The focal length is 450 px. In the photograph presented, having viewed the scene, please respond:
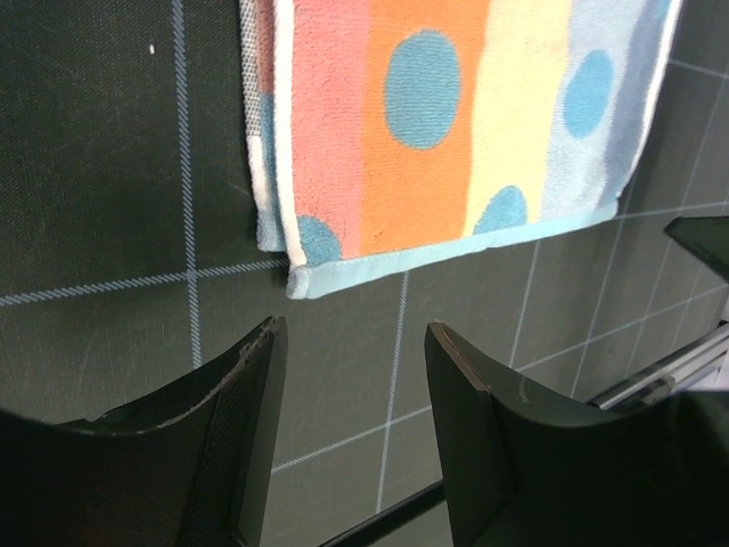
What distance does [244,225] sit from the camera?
0.170 metres

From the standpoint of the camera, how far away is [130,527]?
5.6cm

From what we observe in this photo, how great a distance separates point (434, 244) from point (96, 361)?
152 millimetres

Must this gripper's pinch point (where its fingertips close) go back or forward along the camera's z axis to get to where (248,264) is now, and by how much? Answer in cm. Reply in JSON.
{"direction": "forward", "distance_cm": 2.7}

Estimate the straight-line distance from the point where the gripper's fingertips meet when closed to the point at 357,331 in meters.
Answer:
0.072

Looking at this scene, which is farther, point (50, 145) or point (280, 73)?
point (280, 73)

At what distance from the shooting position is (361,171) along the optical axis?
0.181m

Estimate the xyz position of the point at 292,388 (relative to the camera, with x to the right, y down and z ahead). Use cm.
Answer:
(-3.4, 5.2, 20.9)

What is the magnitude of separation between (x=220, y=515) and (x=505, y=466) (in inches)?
2.02

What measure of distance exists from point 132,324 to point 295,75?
0.104 metres

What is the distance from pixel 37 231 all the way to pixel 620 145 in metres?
0.310

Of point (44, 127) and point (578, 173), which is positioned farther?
point (578, 173)

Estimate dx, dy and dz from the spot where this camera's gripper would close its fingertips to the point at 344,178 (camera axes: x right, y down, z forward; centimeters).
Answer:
(-0.5, -5.7, 2.9)

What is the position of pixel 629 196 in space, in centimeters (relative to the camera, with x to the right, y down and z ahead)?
(19.9, -6.0, 33.5)

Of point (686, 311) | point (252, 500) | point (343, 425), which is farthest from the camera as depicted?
point (686, 311)

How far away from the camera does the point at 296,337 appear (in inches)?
7.92

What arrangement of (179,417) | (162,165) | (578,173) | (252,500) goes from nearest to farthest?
(179,417)
(252,500)
(162,165)
(578,173)

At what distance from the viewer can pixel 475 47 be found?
19.5 cm

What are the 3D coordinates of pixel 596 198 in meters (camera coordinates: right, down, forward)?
(0.152, -0.051, 0.293)

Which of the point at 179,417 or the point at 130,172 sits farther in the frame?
the point at 130,172

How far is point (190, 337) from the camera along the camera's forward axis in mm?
173

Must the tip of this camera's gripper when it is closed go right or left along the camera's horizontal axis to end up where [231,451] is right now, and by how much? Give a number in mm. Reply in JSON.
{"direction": "left", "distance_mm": 23}

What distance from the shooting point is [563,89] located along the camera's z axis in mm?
239

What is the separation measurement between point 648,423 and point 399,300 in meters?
0.190

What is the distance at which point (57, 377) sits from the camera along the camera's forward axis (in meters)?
0.149

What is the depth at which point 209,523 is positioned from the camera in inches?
2.97

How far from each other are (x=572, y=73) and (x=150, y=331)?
0.793ft
